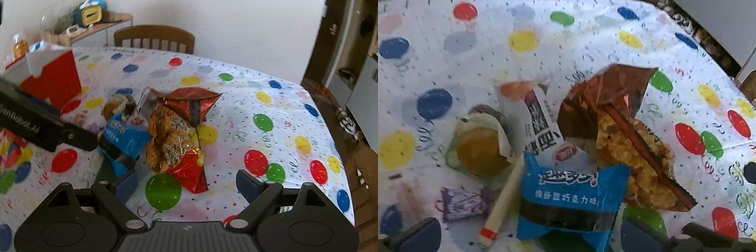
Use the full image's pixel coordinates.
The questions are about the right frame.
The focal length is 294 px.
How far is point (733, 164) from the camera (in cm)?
30.4
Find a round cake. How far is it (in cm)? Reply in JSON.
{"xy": [480, 152], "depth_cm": 23.0}
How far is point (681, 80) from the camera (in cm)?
38.3
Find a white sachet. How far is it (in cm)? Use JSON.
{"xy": [539, 120], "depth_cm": 23.8}
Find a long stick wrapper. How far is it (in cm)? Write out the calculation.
Pixel: (506, 199)
Edges: (481, 246), (524, 162)
Size in the image = sqrt((524 - 481)^2 + (246 - 162)^2) = 94 px
Actual size: about 7.3 cm
Distance = focal length * actual size / size in the image = 294 * 7.3 / 94 = 22.8 cm
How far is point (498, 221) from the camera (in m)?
0.216
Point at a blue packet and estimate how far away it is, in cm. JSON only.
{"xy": [570, 199], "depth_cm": 19.5}
